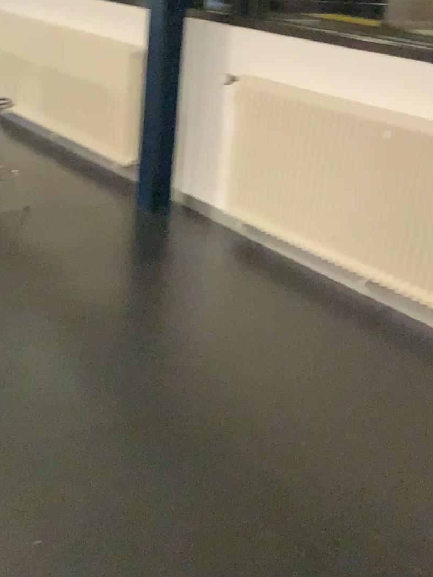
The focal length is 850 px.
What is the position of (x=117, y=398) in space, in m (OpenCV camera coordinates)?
(-0.33, 0.37, 2.87)

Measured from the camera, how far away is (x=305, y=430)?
9.23 feet

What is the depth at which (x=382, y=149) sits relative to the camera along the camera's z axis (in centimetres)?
378

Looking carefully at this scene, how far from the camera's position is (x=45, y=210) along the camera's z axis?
186 inches

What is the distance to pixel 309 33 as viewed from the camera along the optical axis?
4205mm

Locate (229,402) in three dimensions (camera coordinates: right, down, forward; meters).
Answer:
(0.05, 0.39, 2.93)

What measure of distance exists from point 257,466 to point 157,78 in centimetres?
276

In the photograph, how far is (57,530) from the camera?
86.5 inches

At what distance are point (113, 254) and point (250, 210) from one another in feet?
2.78

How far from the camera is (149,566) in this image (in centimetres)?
211

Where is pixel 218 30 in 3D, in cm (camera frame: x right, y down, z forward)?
(1, -144, 476)

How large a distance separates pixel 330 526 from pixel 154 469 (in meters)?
0.53

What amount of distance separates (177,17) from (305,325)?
2.02 metres

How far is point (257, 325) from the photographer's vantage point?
3.55 meters

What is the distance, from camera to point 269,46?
176 inches

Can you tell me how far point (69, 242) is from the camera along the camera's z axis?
4284mm
